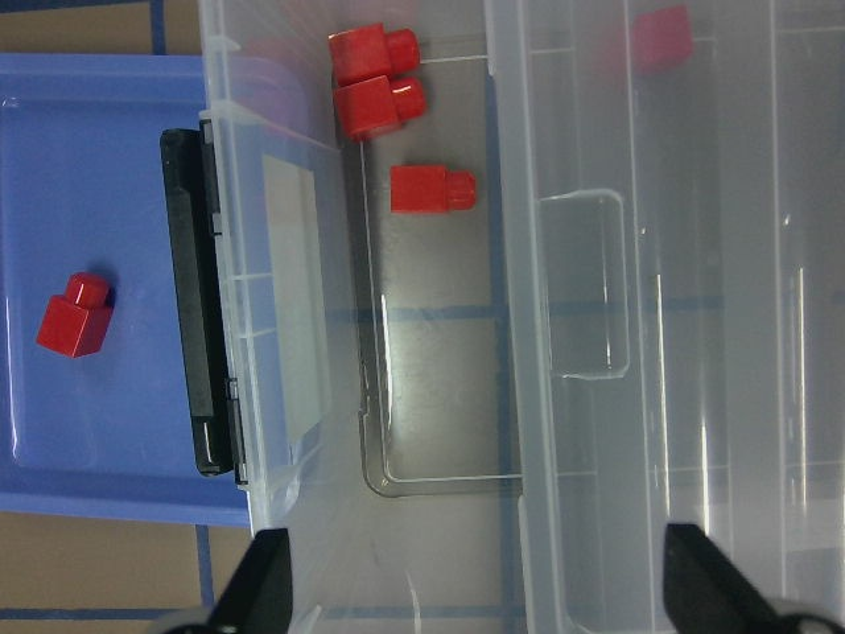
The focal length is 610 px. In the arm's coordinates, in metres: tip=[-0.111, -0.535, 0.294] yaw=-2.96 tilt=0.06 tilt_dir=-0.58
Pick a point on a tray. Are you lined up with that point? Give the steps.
Tray: pixel (79, 436)
Where the gripper would land: (463, 367)
Gap right in the picture ≈ -0.300 m
Gap up in the picture ≈ -0.052 m
Picture right, in the arm's axes = (cos(yaw), sin(yaw)) = (cos(-2.96), sin(-2.96)) = (-0.984, -0.181)
Picture up, in the arm's axes = (-sin(yaw), cos(yaw)) = (0.181, -0.984)
Move = gap right × picture right + gap up × picture up = -0.300 × (-0.984, -0.181) + (-0.052) × (0.181, -0.984) = (0.286, 0.105) m
Target = tip + move = (-0.111, -0.535) + (0.286, 0.105) = (0.175, -0.430) m
Length of the move = √(0.286² + 0.105²) = 0.305 m
Lined up (within 0.02 m)? 0.305 ≥ 0.02, so no
